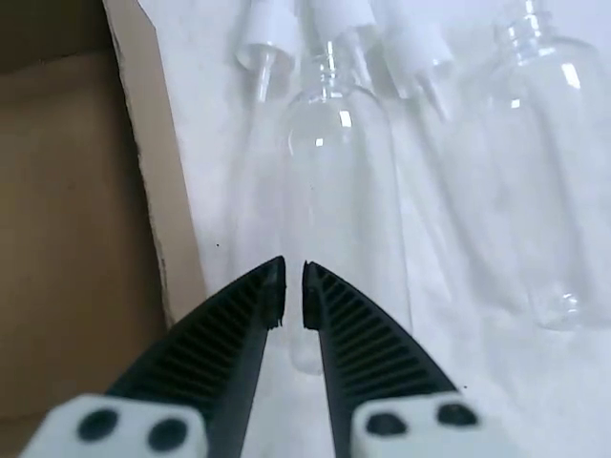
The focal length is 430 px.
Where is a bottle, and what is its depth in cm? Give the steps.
Location: (340, 207)
Edge pixels: (283, 211), (397, 201)
Size in the image = √((397 − 283)² + (211 − 201)²) = 114 px
Physical size ≈ 4.8 cm
Distance from the camera = focal length × physical size / size in the image = 430 × 4.8 / 114 = 18.1 cm
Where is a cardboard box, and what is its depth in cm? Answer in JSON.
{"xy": [83, 288], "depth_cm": 18.0}
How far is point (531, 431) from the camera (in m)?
0.17
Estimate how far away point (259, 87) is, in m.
0.19
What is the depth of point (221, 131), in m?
0.18
